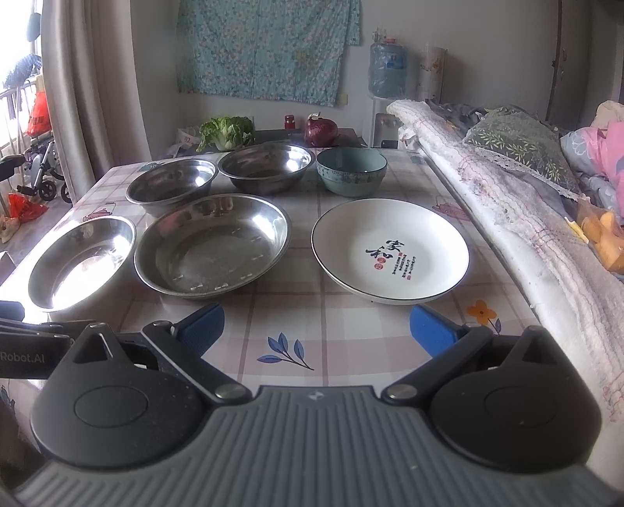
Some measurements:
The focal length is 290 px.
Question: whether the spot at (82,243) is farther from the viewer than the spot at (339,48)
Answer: no

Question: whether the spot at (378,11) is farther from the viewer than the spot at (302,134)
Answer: yes

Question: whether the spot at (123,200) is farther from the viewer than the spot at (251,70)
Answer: no

